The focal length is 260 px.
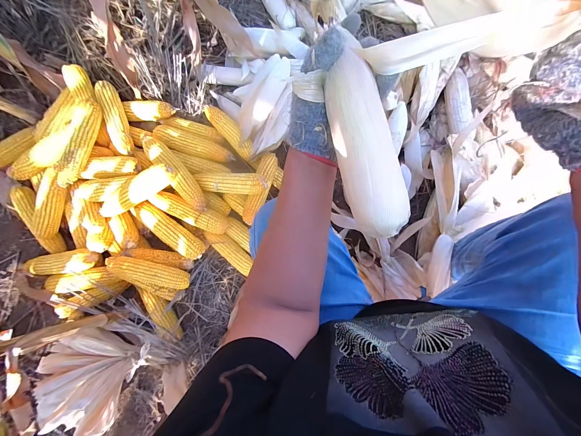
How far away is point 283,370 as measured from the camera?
0.730ft

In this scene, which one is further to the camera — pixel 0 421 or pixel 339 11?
pixel 339 11

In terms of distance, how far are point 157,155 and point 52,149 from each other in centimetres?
29.0

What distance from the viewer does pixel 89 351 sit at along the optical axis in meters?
0.638

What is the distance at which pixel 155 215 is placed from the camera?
69.2 cm

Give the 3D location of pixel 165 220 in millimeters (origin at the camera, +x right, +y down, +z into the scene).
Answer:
(-334, 5, 697)

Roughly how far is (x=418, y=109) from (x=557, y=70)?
0.561m

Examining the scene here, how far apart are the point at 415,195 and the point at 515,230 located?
0.372m

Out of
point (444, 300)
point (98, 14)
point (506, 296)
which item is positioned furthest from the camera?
point (98, 14)

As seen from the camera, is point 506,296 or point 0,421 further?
point 0,421

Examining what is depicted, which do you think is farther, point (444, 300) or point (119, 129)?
point (119, 129)

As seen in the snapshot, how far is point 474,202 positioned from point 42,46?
1.428 metres

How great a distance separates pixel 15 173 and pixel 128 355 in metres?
0.546

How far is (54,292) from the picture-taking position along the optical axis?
2.437 feet

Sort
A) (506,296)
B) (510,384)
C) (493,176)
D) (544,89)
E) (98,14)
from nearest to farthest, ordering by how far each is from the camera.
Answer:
(510,384) → (544,89) → (506,296) → (98,14) → (493,176)

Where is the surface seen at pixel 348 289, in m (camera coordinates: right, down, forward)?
(0.092, 0.113, 0.410)

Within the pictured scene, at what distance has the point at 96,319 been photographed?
2.003 ft

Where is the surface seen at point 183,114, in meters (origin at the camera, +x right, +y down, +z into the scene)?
(-0.327, -0.317, 0.796)

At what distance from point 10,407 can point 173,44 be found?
1030 millimetres

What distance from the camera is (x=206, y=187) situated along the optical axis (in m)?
0.716

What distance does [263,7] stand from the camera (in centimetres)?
86.0

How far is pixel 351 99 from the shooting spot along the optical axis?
0.260 meters

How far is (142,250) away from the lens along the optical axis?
71.5cm
